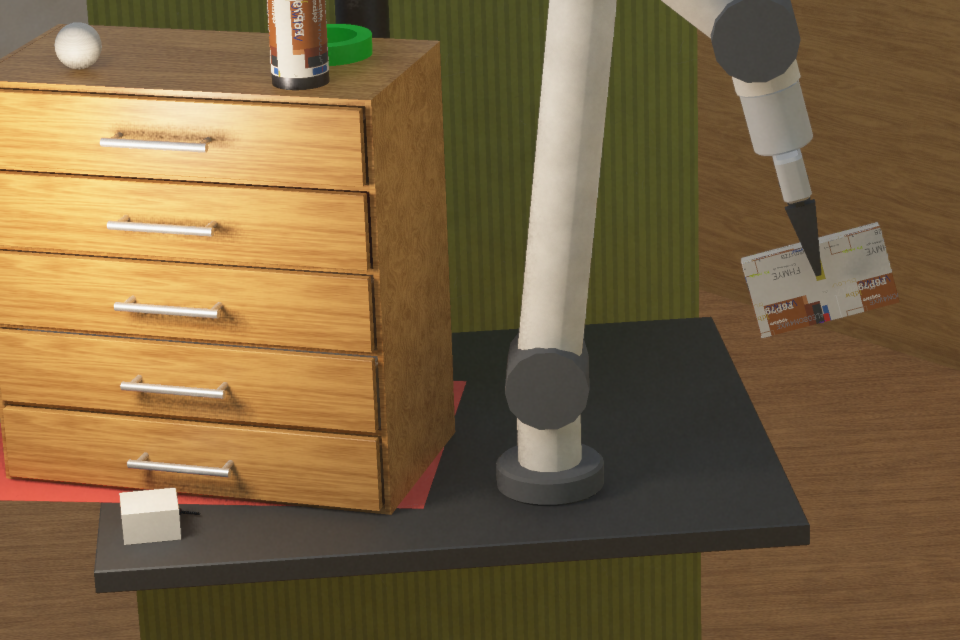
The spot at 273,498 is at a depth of 3.47 m.
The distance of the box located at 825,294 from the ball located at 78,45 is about 0.95 m.
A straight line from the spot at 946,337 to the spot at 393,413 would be 3.00 m long.
